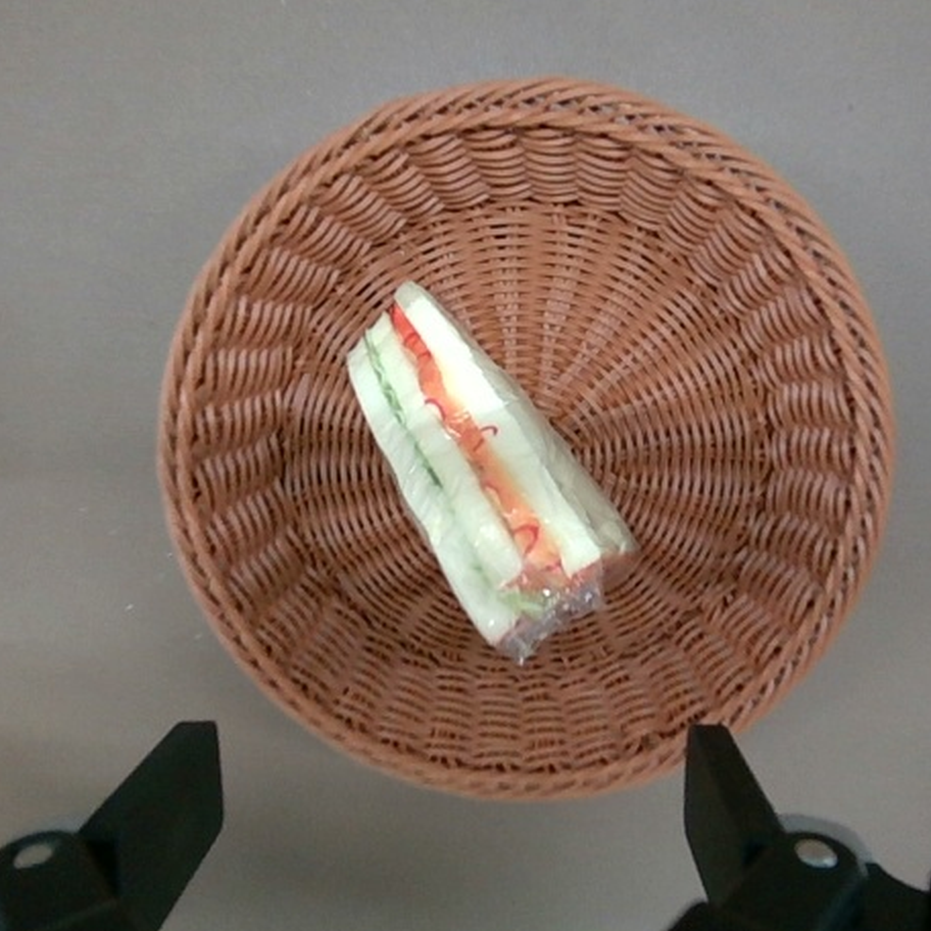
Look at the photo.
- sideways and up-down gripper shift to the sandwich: 0.1 cm right; 3.8 cm up
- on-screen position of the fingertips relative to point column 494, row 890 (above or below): above
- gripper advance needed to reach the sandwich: 11.2 cm
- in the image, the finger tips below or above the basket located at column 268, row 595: below
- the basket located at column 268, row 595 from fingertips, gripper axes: 9.7 cm left; 2.8 cm down; 18.3 cm forward
